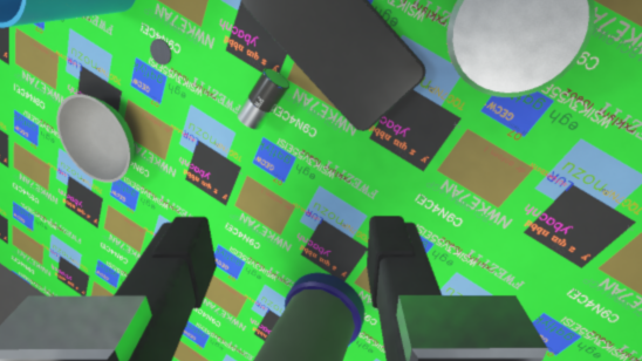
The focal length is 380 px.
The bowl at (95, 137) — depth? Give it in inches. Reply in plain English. The camera is separated from the bowl at (95, 137) by 17.5 inches.
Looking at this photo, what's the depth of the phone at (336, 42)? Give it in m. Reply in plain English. The range from the camera to the phone at (336, 42) is 0.305 metres.
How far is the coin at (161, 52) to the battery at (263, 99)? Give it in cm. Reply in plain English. The segment joining the coin at (161, 52) and the battery at (263, 99) has a length of 12.7 centimetres.
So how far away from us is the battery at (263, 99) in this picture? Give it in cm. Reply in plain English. The estimated depth of the battery at (263, 99) from the camera is 32.7 centimetres.
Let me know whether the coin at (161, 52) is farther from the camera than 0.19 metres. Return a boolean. True
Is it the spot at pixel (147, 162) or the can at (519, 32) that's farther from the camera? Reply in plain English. Between the can at (519, 32) and the spot at pixel (147, 162), the one that lies farther from the camera is the spot at pixel (147, 162).
